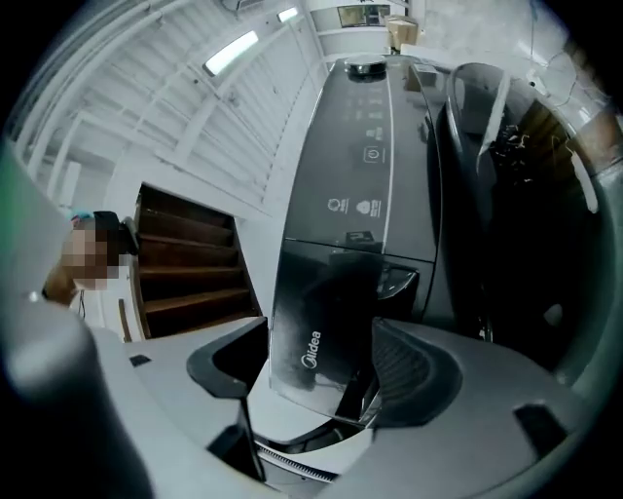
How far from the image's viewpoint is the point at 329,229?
0.119m

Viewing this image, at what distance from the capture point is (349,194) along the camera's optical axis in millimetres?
117

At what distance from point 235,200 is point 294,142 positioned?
2.415 metres

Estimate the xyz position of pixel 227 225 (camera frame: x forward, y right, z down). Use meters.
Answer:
(1.888, -1.235, -0.335)

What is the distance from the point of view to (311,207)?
13.2 centimetres

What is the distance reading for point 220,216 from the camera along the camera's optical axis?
1.762 meters

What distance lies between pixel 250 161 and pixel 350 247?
266.7 centimetres

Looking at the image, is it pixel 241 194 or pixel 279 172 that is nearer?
pixel 241 194

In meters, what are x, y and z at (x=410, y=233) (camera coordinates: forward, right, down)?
(0.098, 0.070, -0.012)

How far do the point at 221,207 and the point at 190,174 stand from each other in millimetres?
522

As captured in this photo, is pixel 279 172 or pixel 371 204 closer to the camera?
pixel 371 204

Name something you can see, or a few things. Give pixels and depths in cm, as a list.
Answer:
- washing machine (381, 146): 10.9 cm
- detergent drawer (311, 302): 11.2 cm

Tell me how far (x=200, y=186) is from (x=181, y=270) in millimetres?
868

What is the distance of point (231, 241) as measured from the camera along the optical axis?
6.072 ft

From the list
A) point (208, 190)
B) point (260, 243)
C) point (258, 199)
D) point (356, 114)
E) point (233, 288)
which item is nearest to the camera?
point (356, 114)

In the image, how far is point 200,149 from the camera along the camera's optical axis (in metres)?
1.282

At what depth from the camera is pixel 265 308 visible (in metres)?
1.701

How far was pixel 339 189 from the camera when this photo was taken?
0.120 m
